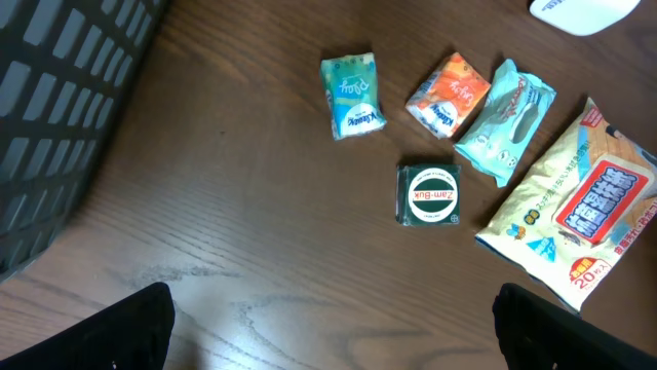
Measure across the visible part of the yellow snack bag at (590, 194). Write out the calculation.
Physical size ~ 17.0 cm
Endpoints: (529, 271), (632, 142)
Apparent size = sqrt((632 - 529)**2 + (271 - 142)**2) = 165 px
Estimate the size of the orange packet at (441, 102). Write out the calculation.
Physical size ~ 7.4 cm
Endpoints: (424, 124), (471, 67)
Apparent size = sqrt((471 - 424)**2 + (124 - 67)**2) = 74 px
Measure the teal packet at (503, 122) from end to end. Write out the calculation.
Physical size ~ 11.7 cm
Endpoints: (477, 170), (531, 74)
Apparent size = sqrt((531 - 477)**2 + (170 - 74)**2) = 110 px
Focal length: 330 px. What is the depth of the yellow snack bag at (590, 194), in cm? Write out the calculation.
Distance from the camera = focal length * physical size / apparent size = 330 * 17.0 / 165 = 34.0 cm
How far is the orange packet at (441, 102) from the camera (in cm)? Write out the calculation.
Distance from the camera = focal length * physical size / apparent size = 330 * 7.4 / 74 = 33.0 cm
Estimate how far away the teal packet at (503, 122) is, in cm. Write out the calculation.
Distance from the camera = focal length * physical size / apparent size = 330 * 11.7 / 110 = 35.1 cm
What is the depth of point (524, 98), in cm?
33.2
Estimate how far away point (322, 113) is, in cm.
34.1
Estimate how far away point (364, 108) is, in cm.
31.4
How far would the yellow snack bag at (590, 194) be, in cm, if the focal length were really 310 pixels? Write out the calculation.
Distance from the camera = focal length * physical size / apparent size = 310 * 17.0 / 165 = 31.9 cm
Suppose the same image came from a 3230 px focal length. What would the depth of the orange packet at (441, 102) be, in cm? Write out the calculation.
Distance from the camera = focal length * physical size / apparent size = 3230 * 7.4 / 74 = 323.0 cm
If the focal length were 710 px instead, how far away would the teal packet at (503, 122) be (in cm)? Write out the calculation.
Distance from the camera = focal length * physical size / apparent size = 710 * 11.7 / 110 = 75.5 cm
